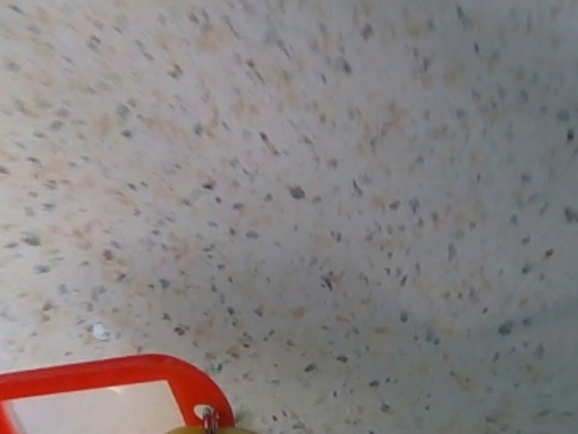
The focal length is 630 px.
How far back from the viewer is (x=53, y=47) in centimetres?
16.5

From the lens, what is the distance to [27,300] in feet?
0.504

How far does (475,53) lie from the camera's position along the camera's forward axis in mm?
175

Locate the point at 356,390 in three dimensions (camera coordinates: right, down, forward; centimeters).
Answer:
(1.7, 4.3, 15.9)

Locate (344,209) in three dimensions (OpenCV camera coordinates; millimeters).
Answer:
(14, -2, 166)

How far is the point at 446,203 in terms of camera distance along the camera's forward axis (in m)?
0.168

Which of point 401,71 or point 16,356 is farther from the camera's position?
point 401,71

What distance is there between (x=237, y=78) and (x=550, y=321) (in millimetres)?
102

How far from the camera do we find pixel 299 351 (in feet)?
0.521

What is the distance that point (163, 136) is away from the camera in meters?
0.164

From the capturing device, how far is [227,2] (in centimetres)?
17.1

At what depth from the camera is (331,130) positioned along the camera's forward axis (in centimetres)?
16.8

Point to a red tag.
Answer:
(91,415)

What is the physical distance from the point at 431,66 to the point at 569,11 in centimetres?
4.1

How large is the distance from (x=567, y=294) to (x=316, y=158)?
7.2cm

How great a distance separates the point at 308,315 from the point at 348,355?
14 millimetres
